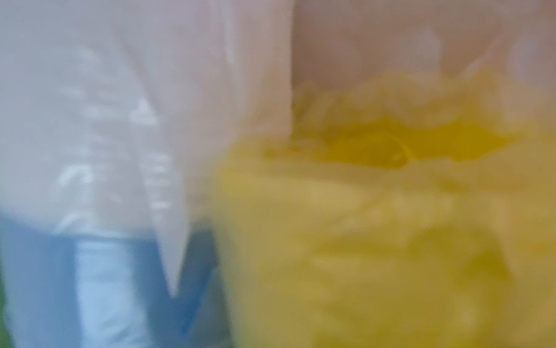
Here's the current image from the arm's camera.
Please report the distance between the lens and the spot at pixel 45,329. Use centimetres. Looks like 7.3 centimetres.
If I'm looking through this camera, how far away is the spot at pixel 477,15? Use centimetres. Looks like 7.2 centimetres.
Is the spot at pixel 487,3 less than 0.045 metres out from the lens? No
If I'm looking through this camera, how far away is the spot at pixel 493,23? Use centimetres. 7.1 centimetres, roughly.
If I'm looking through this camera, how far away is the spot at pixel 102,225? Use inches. 2.5 inches from the camera.
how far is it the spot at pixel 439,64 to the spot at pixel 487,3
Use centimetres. 1.4 centimetres or so.
